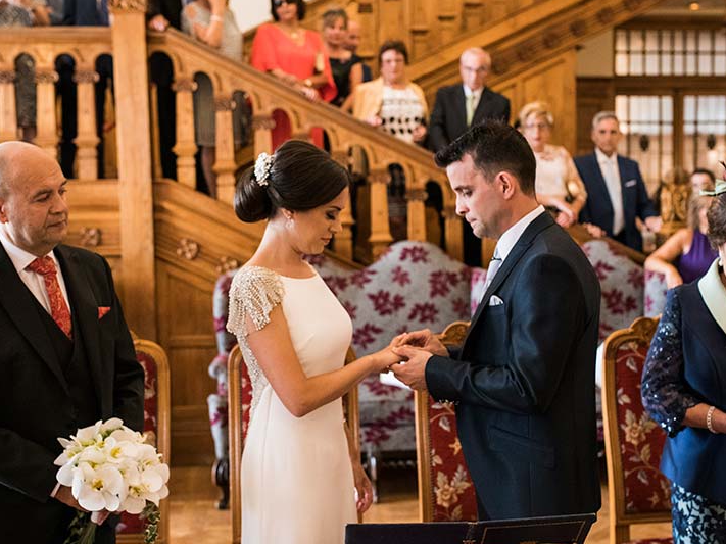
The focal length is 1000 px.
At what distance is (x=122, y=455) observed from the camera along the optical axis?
6.94 feet

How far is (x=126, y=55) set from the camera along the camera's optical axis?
18.5 feet

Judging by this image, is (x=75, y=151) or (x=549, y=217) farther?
(x=75, y=151)

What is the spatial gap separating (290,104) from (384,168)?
67 centimetres

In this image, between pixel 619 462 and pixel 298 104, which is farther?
pixel 298 104

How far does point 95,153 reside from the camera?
574cm

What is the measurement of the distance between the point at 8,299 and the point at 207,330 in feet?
12.0

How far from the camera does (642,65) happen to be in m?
12.4

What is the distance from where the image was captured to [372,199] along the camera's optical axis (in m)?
5.97

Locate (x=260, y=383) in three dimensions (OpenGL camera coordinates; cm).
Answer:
(-25, -27, -245)

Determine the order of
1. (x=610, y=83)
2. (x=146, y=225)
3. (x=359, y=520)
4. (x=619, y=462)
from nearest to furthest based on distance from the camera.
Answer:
(x=359, y=520) < (x=619, y=462) < (x=146, y=225) < (x=610, y=83)

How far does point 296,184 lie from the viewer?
2332mm

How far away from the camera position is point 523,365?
214 cm

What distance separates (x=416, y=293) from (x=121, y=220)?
5.71 ft

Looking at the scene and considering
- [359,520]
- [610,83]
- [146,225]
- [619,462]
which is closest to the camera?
[359,520]

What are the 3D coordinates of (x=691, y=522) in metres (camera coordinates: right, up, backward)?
(0.86, -0.66, -2.60)

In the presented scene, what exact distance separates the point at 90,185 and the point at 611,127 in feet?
10.4

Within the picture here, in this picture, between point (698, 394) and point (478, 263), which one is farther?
point (478, 263)

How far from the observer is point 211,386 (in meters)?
5.86

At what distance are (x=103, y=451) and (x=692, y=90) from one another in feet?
37.9

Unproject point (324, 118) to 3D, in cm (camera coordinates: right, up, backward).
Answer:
(-23, 90, -588)

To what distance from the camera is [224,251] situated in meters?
5.85

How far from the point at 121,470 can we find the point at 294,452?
0.46 m
